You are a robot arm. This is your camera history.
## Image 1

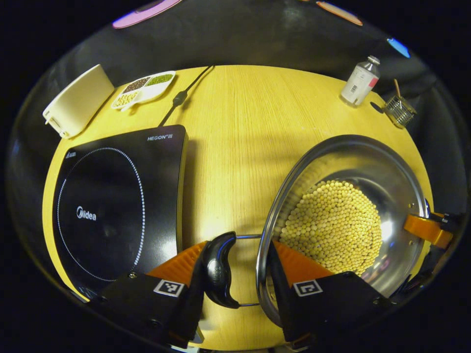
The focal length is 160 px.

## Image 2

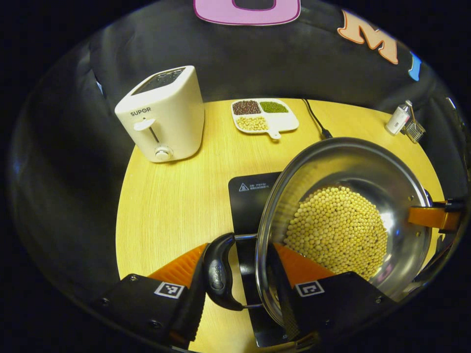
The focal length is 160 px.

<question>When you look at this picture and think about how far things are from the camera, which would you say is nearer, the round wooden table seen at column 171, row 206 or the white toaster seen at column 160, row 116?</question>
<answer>The white toaster</answer>
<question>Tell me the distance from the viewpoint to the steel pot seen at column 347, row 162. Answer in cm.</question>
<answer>About 17.3 centimetres</answer>
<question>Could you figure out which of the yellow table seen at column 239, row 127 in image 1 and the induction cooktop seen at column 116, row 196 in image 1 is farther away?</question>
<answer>The yellow table</answer>
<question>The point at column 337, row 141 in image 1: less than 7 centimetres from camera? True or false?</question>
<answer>False</answer>
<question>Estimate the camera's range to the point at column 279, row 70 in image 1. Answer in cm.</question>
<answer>About 30.4 centimetres</answer>
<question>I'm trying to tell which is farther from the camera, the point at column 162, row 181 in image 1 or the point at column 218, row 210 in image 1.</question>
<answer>The point at column 218, row 210 in image 1</answer>
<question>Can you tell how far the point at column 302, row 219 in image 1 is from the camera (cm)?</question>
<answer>About 16.8 centimetres</answer>
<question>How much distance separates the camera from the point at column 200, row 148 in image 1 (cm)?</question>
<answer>About 20.9 centimetres</answer>
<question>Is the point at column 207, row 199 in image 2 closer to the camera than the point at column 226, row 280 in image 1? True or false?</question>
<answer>False</answer>
